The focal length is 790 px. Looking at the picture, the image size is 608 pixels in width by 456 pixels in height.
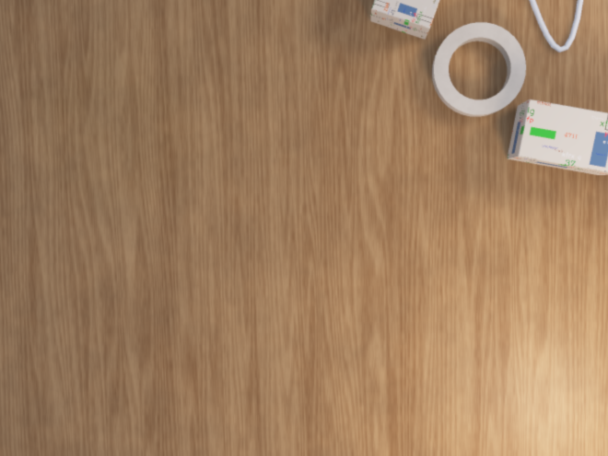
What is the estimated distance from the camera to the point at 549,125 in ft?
3.011

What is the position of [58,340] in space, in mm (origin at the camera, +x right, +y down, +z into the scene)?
(-325, 149, 1042)

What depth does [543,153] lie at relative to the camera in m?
0.920

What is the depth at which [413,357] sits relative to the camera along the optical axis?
3.317 feet

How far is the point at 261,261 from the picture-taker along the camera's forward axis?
1.019 m

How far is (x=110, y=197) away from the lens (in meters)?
1.029

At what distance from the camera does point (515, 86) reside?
963mm

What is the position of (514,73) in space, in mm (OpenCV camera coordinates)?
(258, -189, 963)

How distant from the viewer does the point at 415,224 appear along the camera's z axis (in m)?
1.003

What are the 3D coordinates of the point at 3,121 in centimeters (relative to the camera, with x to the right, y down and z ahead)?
(-39.2, -13.9, 103.4)

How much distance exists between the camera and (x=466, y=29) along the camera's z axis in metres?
0.964

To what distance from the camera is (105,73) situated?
40.21 inches
